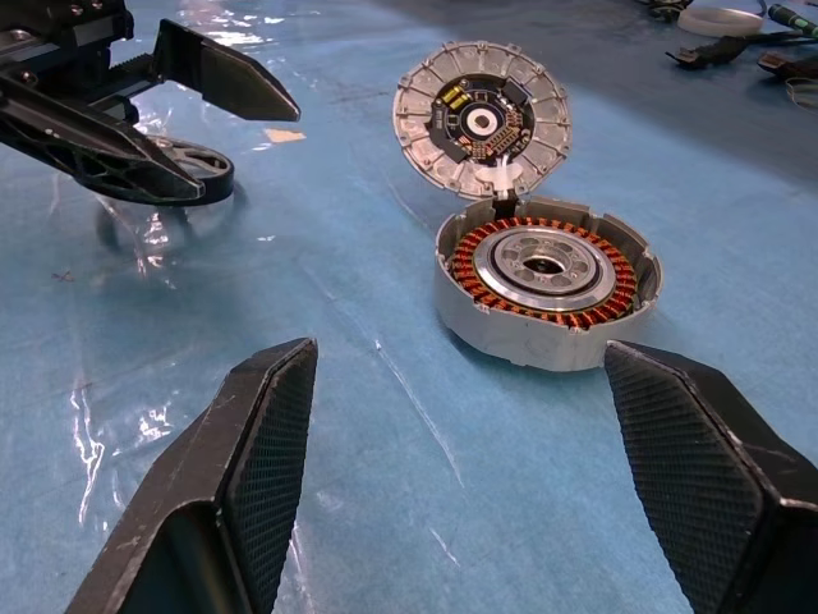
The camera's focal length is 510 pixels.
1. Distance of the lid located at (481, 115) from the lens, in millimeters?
251
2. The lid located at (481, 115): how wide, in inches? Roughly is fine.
3
